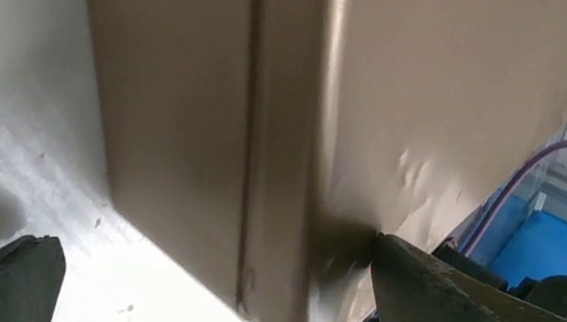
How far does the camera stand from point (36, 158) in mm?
137

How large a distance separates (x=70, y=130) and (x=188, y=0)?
0.190 ft

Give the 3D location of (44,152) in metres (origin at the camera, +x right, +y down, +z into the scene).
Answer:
(-0.060, -0.002, 0.138)

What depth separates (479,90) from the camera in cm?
14.6

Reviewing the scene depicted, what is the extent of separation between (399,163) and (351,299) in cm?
3.8

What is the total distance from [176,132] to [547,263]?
72.7 cm

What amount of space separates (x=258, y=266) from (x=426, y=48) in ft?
0.182

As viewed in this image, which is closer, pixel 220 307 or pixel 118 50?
pixel 118 50

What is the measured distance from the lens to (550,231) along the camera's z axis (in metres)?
0.779

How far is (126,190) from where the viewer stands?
15.5cm

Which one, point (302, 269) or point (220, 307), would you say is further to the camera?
point (220, 307)

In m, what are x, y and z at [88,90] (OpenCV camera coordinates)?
(-0.049, -0.018, 0.140)

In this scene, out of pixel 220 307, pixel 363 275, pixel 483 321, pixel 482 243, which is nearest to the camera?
pixel 483 321

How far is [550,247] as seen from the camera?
0.764 m

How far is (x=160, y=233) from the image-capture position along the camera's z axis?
0.494 ft

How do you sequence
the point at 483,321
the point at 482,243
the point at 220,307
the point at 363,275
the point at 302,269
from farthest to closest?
the point at 482,243 > the point at 220,307 > the point at 363,275 > the point at 302,269 > the point at 483,321

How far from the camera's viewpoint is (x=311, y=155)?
10.2cm

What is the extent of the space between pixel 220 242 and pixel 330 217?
0.030 m

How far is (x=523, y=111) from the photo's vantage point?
185 millimetres

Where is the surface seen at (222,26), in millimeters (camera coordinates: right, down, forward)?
(-11, -23, 99)

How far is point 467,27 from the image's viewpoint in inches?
4.97

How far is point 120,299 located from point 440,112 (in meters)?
0.123

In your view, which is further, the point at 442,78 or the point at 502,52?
the point at 502,52
